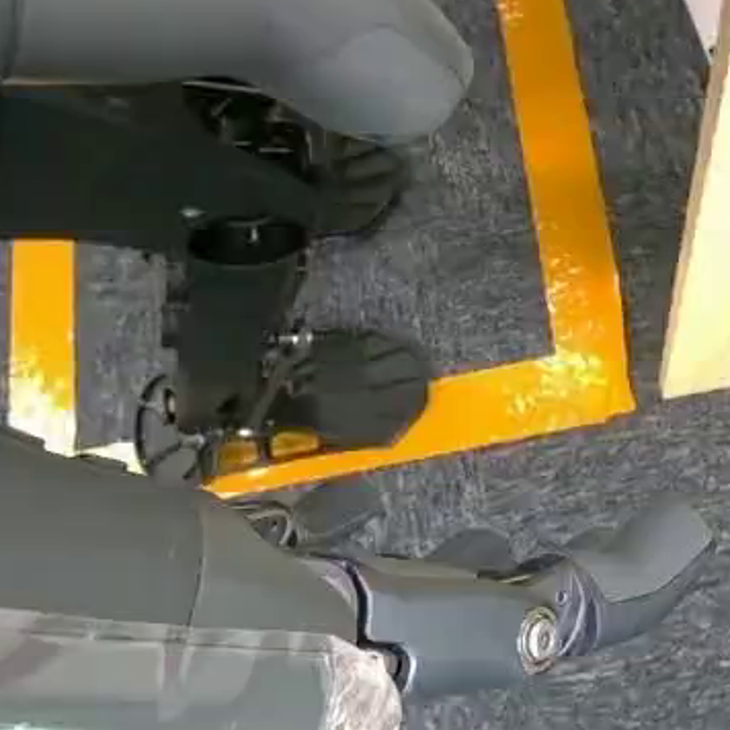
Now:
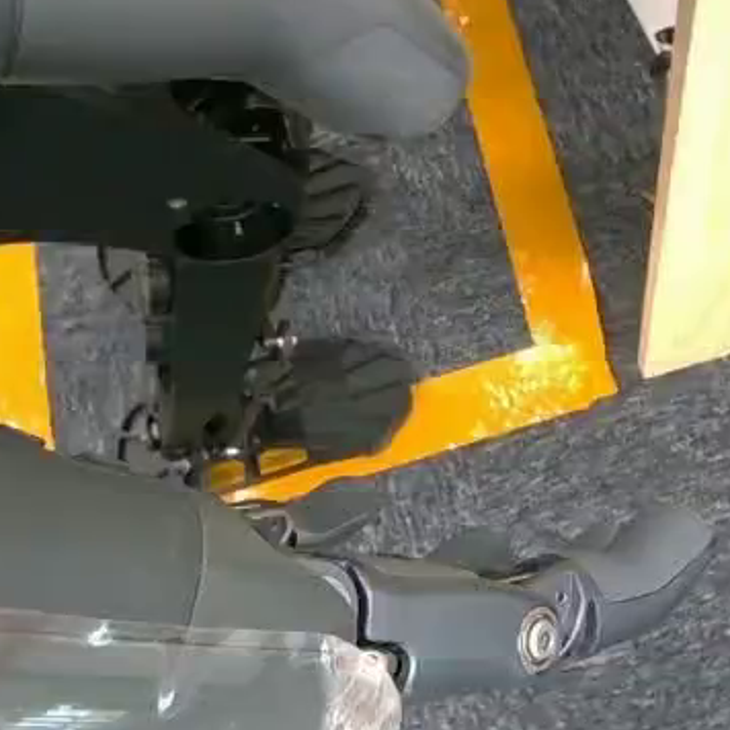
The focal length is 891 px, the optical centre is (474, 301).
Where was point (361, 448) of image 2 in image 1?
[374, 439]
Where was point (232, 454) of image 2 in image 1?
[245, 435]
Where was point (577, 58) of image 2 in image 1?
[629, 62]
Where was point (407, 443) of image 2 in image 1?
[419, 439]
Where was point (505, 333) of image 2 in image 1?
[527, 338]
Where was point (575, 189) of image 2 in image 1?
[613, 198]
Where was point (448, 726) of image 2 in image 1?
[432, 725]
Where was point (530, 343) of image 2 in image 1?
[551, 350]
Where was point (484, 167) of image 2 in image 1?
[524, 166]
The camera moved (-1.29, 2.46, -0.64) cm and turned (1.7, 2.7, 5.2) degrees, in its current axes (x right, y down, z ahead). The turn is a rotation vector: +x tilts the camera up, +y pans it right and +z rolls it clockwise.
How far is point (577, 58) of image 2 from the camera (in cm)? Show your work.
Same point in image 1: (629, 62)
Lens distortion: small
Corrected for the turn = (629, 62) rotated by (-1.7, -2.7, -5.2) degrees = (564, 81)
Shift in y = 81 - 58 = 23 px
Pixels from centre = 81 - 301 = -220 px
Depth = (focal length * move down - pixels from centre * move ahead) / shift = (891 * 2.46 - (-220) * (-0.64)) / 23 = (2191.86 - 140.8) / 23 = 2051.06 / 23 = 89.2 cm
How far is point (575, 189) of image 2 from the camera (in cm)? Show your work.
Same point in image 1: (613, 198)
Lens distortion: small
Corrected for the turn = (613, 198) rotated by (-1.7, -2.7, -5.2) degrees = (561, 215)
Shift in y = 215 - 189 = 26 px
Pixels from centre = 215 - 301 = -86 px
Depth = (focal length * move down - pixels from centre * move ahead) / shift = (891 * 2.46 - (-86) * (-0.64)) / 26 = (2191.86 - 55.04) / 26 = 2136.82 / 26 = 82.2 cm
